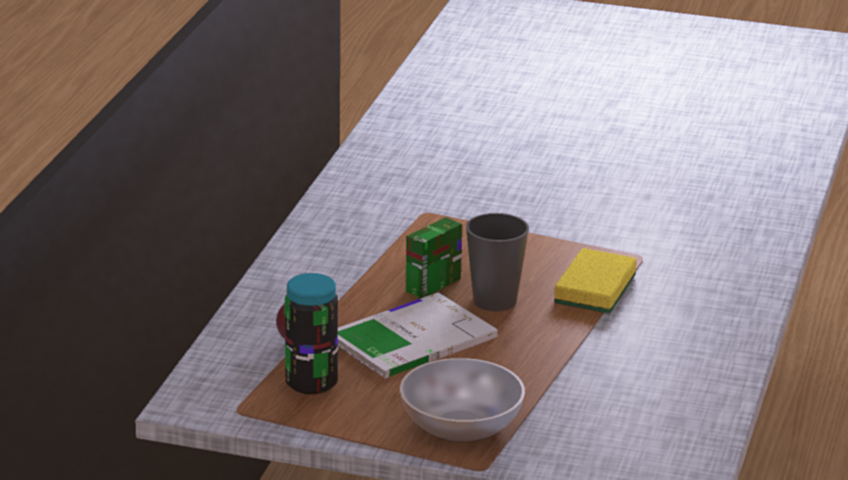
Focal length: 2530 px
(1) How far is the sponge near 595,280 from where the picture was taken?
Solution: 319 cm.
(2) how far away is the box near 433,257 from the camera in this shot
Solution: 318 cm.
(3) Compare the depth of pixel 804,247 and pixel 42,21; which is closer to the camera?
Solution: Pixel 804,247.
